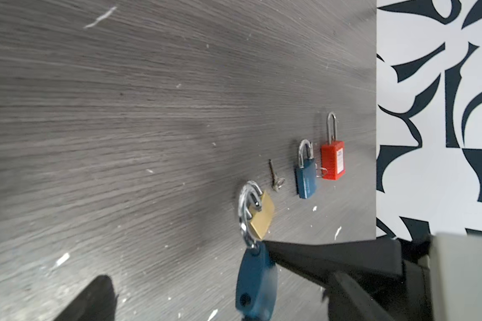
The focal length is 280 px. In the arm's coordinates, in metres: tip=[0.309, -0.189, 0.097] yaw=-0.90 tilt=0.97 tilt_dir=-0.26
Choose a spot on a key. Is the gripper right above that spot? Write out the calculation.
Key: pixel (275, 176)
Where the gripper would land: (93, 240)
Error right in the picture ≈ 0.193 m
Error up in the picture ≈ 0.017 m
Picture right, in the arm's axes = (cos(yaw), sin(yaw)) = (cos(-0.90), sin(-0.90)) = (0.622, -0.783)
Picture up, in the arm's axes = (-sin(yaw), cos(yaw)) = (0.783, 0.622)
Move = error right · picture right + error up · picture up = 0.193 · (0.622, -0.783) + 0.017 · (0.783, 0.622) = (0.133, -0.141) m
New position = tip + move = (0.309, -0.189) + (0.133, -0.141) = (0.442, -0.330) m
Length of the move = √(0.133² + (-0.141)²) = 0.194 m
Lined up (within 0.02 m)? 0.194 ≥ 0.02, so no
